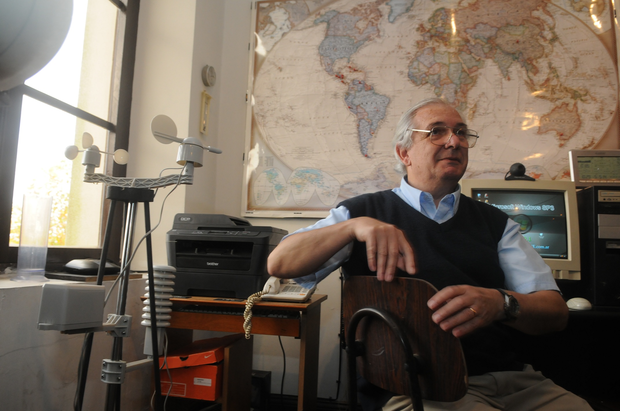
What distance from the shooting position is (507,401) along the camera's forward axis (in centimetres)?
101

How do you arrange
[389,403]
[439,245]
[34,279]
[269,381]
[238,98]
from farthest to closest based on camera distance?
[238,98] > [269,381] > [34,279] > [439,245] > [389,403]

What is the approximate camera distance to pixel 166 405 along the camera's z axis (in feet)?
5.49

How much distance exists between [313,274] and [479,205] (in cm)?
67

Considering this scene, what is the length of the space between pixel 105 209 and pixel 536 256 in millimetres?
2056

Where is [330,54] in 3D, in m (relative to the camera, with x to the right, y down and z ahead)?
(0.13, -1.00, 2.46)

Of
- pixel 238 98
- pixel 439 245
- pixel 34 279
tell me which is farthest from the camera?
pixel 238 98

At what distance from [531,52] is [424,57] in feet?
2.03

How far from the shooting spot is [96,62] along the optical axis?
2.07m

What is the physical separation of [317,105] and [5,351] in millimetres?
1965

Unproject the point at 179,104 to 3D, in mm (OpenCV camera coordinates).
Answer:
(-764, -590, 2180)

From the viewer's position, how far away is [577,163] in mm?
1869

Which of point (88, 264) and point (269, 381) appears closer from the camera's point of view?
point (88, 264)

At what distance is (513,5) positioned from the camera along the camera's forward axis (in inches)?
90.2

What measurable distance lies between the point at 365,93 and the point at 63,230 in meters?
1.87

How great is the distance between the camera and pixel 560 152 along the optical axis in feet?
7.02

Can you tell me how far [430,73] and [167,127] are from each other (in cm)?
172

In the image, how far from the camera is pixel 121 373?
991 millimetres

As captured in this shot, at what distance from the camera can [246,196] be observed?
245 cm

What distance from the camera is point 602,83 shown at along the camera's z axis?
2.14 metres

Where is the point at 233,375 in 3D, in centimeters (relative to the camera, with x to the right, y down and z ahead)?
(-34, 76, 165)

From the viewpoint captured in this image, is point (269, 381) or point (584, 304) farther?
point (269, 381)

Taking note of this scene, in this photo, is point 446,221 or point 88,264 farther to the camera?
point 88,264
